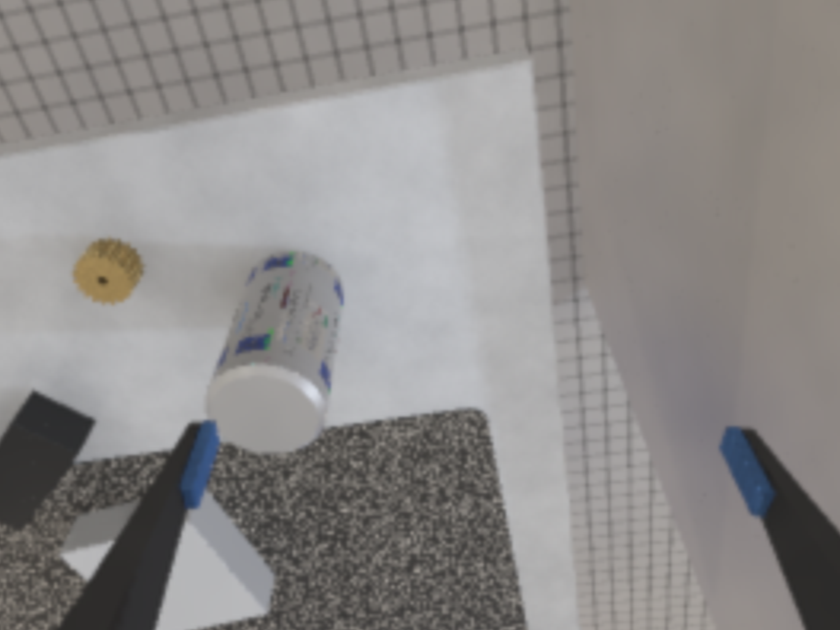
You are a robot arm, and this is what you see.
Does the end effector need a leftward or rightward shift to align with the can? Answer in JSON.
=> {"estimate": "left"}
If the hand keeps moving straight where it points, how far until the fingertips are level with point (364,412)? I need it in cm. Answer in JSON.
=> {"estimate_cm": 29.7}
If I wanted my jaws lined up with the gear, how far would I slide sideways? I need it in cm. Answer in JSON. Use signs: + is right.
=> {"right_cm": -20.4}
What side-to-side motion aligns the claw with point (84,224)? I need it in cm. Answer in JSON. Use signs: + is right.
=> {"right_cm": -22.4}
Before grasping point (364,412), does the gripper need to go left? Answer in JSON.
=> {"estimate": true}
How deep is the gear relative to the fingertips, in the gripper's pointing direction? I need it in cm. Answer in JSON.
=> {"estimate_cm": 27.5}
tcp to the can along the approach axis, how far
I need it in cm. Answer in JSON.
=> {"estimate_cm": 19.0}
